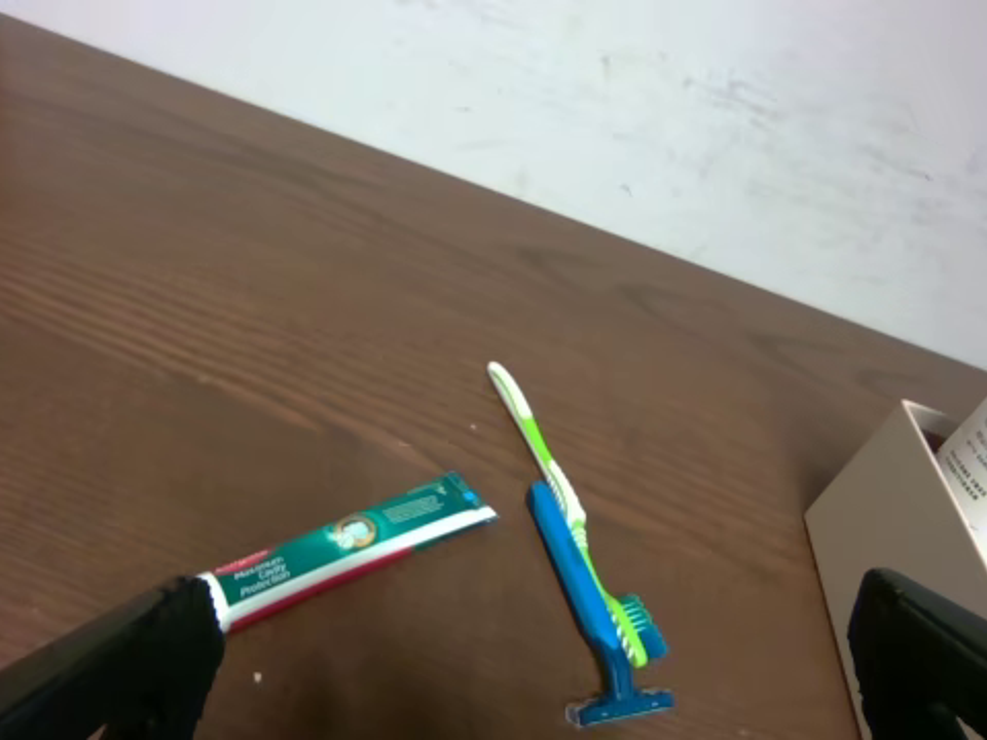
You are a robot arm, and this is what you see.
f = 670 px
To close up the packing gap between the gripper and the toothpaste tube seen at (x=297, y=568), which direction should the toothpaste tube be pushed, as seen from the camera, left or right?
right
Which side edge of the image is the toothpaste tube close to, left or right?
left
